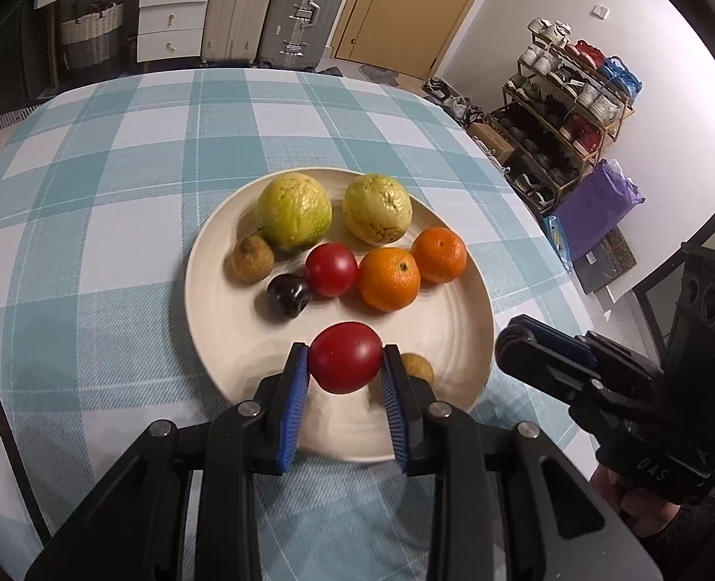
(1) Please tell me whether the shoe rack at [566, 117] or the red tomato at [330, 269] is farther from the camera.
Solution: shoe rack
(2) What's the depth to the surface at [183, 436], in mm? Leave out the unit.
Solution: 70
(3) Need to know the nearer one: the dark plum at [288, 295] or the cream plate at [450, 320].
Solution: dark plum
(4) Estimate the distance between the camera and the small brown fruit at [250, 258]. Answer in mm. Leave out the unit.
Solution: 155
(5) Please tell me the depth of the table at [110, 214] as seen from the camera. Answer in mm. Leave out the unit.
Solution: 156
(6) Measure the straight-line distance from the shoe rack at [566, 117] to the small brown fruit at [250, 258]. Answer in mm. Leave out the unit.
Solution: 1693
